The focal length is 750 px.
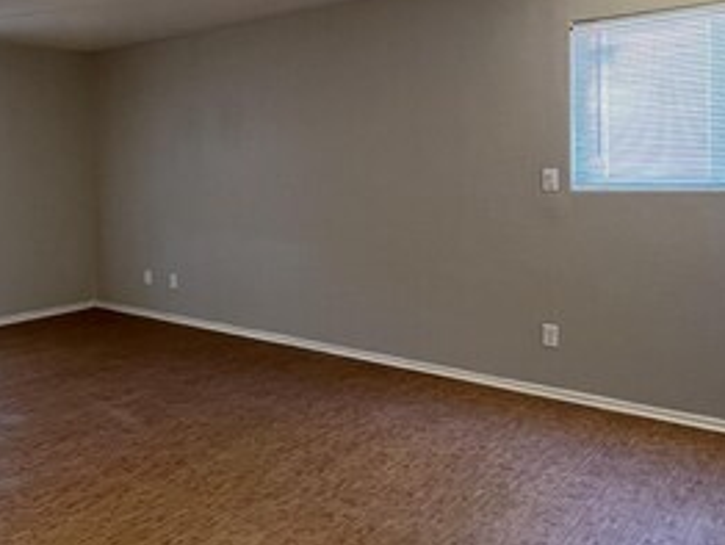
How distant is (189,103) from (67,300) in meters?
2.25

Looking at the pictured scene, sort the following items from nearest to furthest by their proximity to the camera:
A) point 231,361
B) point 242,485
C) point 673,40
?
point 242,485, point 673,40, point 231,361

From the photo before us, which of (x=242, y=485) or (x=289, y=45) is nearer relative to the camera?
(x=242, y=485)

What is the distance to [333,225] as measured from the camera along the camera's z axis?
5.50 meters

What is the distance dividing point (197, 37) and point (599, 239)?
343 cm

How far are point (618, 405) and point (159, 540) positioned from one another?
2760mm

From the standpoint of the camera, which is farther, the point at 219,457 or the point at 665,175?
the point at 665,175

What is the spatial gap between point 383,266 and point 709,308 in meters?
1.83

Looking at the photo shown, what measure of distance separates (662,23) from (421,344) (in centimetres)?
229

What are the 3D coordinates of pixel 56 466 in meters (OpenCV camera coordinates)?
(-1.42, 0.90, 3.34)

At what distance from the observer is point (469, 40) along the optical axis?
4.79 metres

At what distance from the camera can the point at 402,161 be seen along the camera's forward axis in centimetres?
513

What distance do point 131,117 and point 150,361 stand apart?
250 cm

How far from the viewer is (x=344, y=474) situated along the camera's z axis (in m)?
3.52

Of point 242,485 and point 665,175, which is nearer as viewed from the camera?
point 242,485

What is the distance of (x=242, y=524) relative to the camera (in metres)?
2.98

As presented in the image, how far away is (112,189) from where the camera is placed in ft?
22.3

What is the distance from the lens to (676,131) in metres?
4.36

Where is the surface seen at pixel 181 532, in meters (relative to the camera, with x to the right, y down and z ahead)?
(-0.70, 0.98, 2.87)

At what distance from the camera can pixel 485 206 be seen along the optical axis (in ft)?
16.0

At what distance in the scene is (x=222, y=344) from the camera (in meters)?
5.82

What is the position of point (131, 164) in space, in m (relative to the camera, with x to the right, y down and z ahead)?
(-2.14, -0.99, 6.61)

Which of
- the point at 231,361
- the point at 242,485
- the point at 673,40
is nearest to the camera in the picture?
the point at 242,485
